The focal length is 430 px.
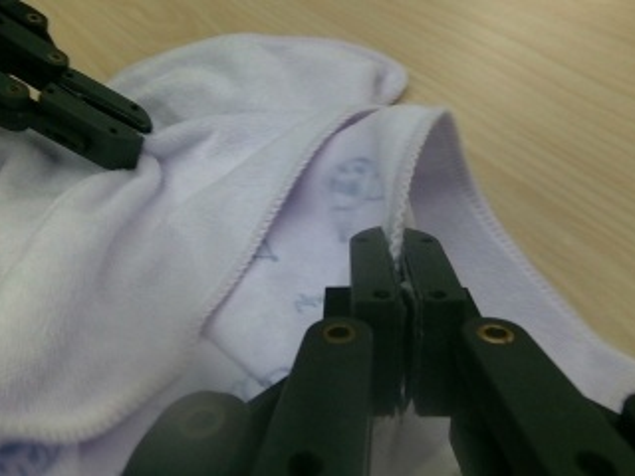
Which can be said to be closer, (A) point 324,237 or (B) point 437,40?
(A) point 324,237

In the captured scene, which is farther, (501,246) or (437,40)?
(437,40)

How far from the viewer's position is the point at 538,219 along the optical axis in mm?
178

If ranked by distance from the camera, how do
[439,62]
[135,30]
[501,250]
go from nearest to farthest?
[501,250] → [439,62] → [135,30]

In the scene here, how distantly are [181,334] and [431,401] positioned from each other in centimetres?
11.5

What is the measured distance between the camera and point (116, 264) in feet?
0.614

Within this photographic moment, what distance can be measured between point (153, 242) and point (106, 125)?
58 millimetres

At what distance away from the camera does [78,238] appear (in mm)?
185

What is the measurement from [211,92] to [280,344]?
16.3cm

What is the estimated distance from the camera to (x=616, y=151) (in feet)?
0.608

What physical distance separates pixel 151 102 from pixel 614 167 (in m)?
0.239

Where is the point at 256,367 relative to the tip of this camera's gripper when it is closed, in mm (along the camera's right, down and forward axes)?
(-38, 36, 33)

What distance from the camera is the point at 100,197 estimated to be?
19.9 centimetres

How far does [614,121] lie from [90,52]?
1.113ft

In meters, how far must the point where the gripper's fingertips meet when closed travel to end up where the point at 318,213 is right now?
0.064

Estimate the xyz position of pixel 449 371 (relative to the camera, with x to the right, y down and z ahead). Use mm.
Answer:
(24, 24, 77)

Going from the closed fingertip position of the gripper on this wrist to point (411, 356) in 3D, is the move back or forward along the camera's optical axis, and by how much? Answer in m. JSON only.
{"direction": "back", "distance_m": 0.032}

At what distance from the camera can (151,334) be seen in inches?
6.72

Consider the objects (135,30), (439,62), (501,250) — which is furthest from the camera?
(135,30)

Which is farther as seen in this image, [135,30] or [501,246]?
[135,30]

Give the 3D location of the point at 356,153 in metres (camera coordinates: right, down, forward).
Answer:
(0.015, -0.033, 0.167)

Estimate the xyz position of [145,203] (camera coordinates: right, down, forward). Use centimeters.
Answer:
(-7.8, -1.6, 20.4)

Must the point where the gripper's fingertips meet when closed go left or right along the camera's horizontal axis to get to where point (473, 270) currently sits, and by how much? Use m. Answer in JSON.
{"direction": "right", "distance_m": 0.040}

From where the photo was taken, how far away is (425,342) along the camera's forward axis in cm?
7.7

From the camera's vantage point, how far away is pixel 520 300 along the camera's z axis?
5.92 inches

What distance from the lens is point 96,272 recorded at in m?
0.182

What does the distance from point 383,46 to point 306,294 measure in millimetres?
173
